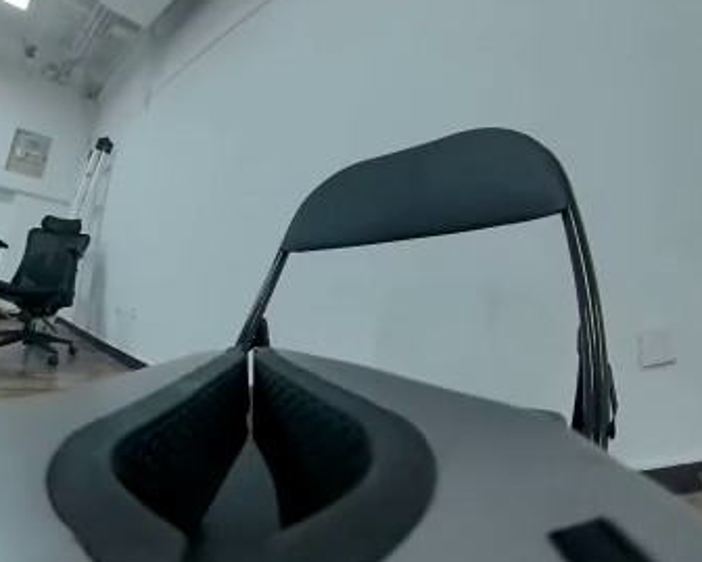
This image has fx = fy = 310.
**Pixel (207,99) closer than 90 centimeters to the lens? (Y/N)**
N

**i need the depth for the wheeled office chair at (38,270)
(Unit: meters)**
Looks like 1.516 meters.

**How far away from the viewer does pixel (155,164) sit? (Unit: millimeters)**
It's about 1656 millimeters away.

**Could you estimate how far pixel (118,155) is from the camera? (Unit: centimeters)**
200.2 centimeters from the camera.

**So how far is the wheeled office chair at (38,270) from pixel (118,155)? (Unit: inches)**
Roughly 46.8 inches in a straight line.

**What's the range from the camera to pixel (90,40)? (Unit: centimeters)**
172.5 centimeters from the camera.

